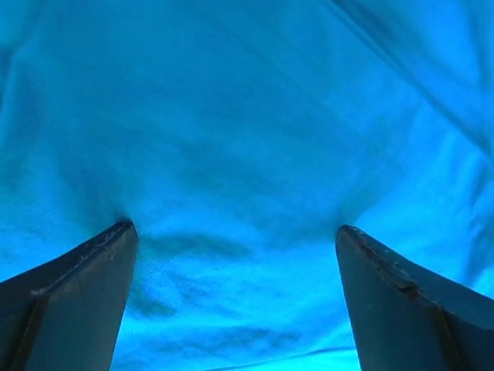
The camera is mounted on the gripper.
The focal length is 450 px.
| fingers to the blue fabric at column 245, row 72 forward along the tool axis | 0.023 meters. |
| sideways offset of the blue fabric at column 245, row 72 from fingertips | Right: 0.004 meters. |
